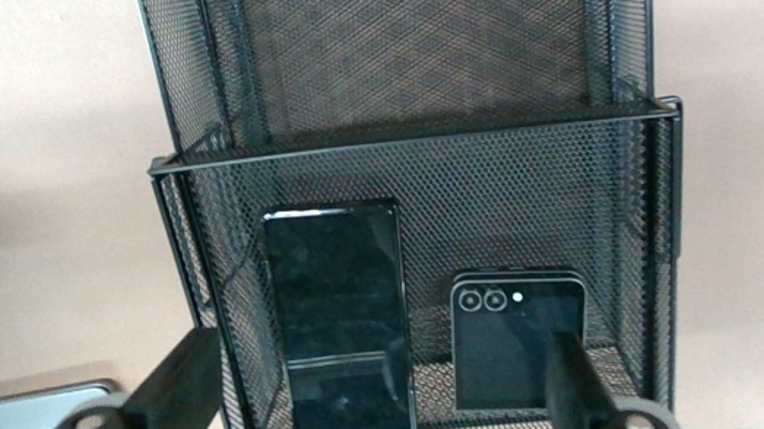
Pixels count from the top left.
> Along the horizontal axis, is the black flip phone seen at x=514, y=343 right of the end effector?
Yep.
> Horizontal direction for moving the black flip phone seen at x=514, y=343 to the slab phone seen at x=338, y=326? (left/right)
left
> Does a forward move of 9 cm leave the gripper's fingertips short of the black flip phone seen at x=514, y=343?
Yep.
